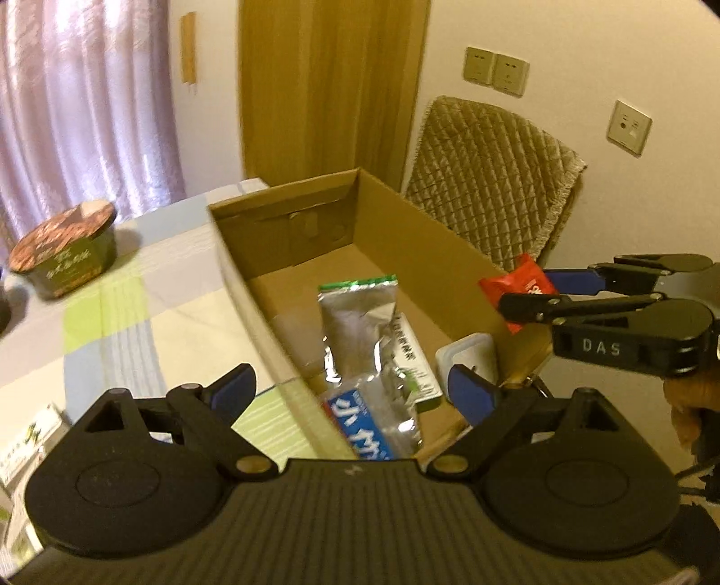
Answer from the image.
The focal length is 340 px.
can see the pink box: NO.
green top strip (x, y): [358, 283]
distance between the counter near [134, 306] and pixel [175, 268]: 90 mm.
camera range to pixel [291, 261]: 468 mm.
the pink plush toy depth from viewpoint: Pink plush toy not found.
